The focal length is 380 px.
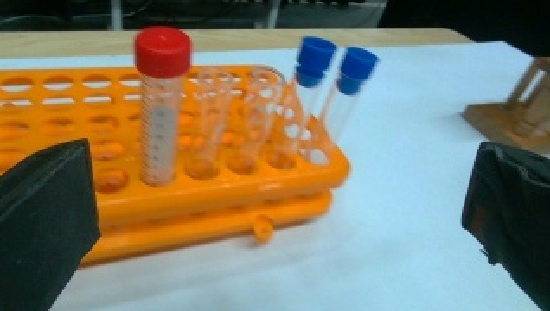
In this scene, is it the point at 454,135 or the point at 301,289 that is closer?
the point at 301,289

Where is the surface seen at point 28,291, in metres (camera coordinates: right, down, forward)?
(-0.042, 0.023, 0.062)

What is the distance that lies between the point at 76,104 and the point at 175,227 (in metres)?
0.094

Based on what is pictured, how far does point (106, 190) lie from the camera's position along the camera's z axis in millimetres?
173

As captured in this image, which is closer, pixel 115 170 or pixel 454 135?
pixel 115 170

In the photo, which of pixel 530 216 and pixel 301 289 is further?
pixel 301 289

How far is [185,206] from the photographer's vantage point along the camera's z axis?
18.3 centimetres

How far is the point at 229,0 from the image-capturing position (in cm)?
220.4

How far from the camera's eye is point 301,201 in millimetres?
227

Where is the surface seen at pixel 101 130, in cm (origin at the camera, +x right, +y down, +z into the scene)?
(-9.6, -1.4, 20.0)

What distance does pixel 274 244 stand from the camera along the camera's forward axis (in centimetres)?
22.8

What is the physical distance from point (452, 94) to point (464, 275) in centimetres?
25.7

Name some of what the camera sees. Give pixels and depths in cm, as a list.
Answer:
- red screw cap (163,52): 12.7 cm

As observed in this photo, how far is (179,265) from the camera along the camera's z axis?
203mm

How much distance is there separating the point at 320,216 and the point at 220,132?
0.110 m

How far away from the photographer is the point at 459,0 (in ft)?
4.091

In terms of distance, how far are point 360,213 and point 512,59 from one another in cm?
46.2

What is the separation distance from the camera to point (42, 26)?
155.2 cm
